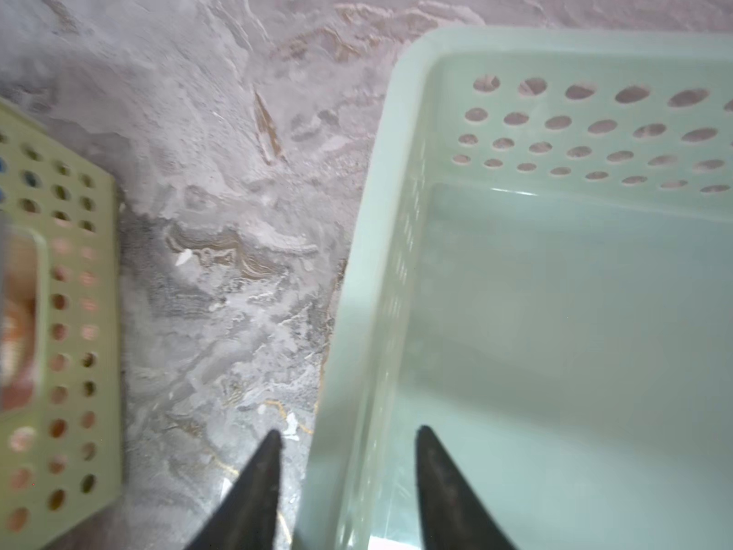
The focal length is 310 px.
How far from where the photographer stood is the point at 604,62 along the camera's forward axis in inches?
3.74

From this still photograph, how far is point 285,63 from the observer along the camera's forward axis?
7.90 inches

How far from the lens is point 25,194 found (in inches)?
5.62

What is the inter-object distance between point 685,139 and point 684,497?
0.139m

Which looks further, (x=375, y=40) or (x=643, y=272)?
(x=375, y=40)

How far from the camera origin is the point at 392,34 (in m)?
0.192

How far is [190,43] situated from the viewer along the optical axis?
0.214 metres

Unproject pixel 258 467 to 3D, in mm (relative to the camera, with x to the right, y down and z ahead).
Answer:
(-27, 44, 75)

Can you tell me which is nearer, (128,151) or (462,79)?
(462,79)

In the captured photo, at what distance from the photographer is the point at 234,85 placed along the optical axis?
0.669 feet

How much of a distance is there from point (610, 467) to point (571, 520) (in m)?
0.028

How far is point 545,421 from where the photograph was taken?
0.152 meters

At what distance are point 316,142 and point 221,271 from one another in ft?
0.311

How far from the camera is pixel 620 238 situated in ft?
0.522

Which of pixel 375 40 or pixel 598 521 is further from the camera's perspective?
pixel 375 40

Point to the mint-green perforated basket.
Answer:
(620, 40)

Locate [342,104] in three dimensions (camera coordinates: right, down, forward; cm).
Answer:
(-1.6, -10.0, 19.0)

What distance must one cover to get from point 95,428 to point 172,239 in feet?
0.357
